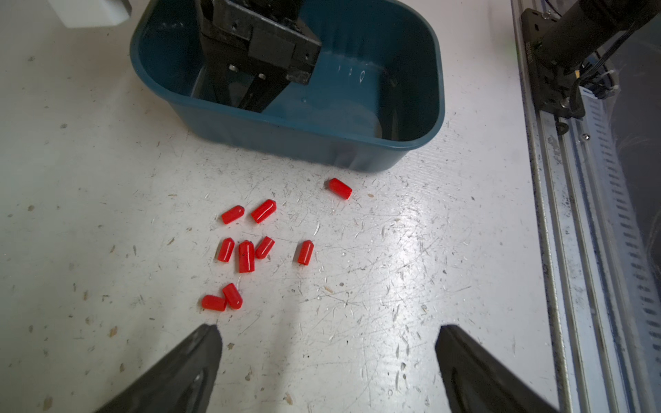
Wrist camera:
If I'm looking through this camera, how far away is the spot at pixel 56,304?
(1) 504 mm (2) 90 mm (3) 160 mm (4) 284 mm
3
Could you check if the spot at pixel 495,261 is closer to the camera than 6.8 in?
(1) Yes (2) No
2
